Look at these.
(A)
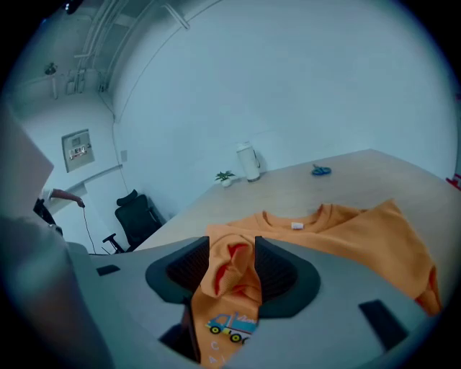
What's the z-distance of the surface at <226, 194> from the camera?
50.5 cm.

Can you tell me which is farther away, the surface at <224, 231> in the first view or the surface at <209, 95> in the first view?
The surface at <209, 95> in the first view.

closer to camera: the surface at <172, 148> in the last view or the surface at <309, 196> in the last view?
The surface at <309, 196> in the last view.

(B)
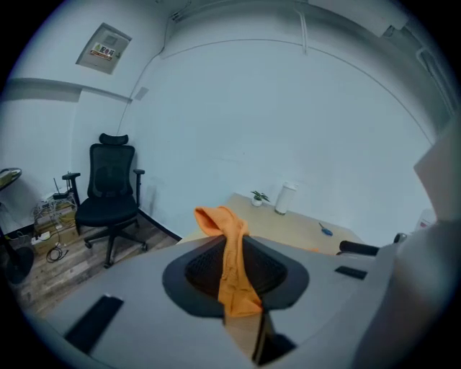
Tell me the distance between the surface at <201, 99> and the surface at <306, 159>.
90.1 cm.

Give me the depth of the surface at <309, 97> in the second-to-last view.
36.3 cm.

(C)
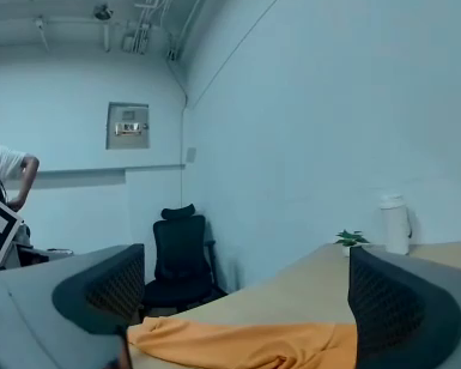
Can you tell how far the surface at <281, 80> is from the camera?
84.6 cm.

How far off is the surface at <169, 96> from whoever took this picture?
200.8 cm.

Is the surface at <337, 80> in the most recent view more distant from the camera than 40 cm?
Yes.

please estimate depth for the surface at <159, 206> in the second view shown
104.4 cm.

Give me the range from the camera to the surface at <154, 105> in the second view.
87.0 cm.

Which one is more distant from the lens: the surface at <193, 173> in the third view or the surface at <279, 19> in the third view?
The surface at <193, 173> in the third view.

